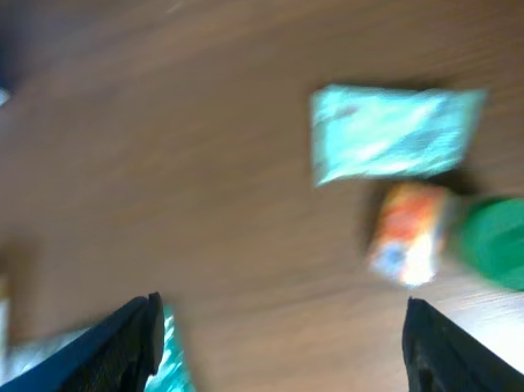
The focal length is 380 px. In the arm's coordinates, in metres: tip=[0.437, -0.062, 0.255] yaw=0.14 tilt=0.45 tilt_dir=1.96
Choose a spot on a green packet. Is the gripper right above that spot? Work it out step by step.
Green packet: pixel (388, 132)
Spot straight below the gripper: (307, 221)
Error right in the image ≈ 0.070 m
Error up in the image ≈ 0.081 m
Image right, in the arm's axes = (cos(yaw), sin(yaw)) = (cos(0.14), sin(0.14)) = (0.990, 0.140)
Image up, in the arm's axes = (-sin(yaw), cos(yaw)) = (-0.140, 0.990)
Move = error right · image right + error up · image up = 0.070 · (0.990, 0.140) + 0.081 · (-0.140, 0.990) = (0.058, 0.090) m
New position = tip + move = (0.437, -0.062) + (0.058, 0.090) = (0.495, 0.028) m
Length of the move = √(0.058² + 0.090²) = 0.107 m
Lined up (within 0.02 m)? 0.107 ≥ 0.02, so no
